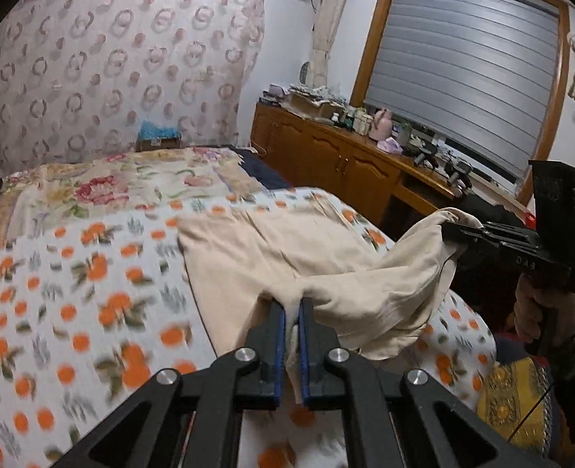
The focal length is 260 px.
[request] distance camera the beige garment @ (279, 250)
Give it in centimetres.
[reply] 31.4 centimetres
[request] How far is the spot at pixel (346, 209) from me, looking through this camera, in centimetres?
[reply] 50.7 centimetres
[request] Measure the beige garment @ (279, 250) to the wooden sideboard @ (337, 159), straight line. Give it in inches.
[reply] 54.8 inches
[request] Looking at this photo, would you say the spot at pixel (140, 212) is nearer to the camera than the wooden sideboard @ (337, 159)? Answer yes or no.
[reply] yes
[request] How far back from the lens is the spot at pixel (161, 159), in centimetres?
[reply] 117.0 centimetres
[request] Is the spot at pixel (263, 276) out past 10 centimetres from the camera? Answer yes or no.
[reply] yes
